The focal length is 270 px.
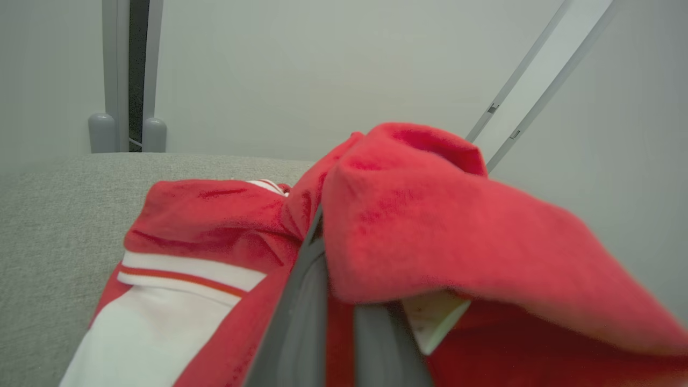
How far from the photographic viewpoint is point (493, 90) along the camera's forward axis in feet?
3.17

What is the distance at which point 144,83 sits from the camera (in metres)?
0.45

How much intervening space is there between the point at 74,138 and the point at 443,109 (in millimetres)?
956

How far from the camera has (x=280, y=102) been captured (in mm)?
594

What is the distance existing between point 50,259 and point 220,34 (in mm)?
441

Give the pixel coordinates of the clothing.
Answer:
(215, 237)

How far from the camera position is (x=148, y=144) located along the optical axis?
50.7 cm

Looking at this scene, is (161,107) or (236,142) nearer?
(161,107)

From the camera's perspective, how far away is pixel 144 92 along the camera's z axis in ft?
1.49

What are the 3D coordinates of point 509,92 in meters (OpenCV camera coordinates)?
(0.635, -0.376, 0.970)

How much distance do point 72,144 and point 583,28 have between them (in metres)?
1.35

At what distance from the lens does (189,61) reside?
18.03 inches

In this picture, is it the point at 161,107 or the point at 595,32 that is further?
the point at 595,32

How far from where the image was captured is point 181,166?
0.27m

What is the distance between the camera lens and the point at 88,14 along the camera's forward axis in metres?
0.35

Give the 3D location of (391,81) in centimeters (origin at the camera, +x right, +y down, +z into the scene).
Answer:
(13.5, -29.7, 70.6)

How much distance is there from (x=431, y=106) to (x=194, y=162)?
773mm

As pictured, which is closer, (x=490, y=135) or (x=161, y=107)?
(x=161, y=107)
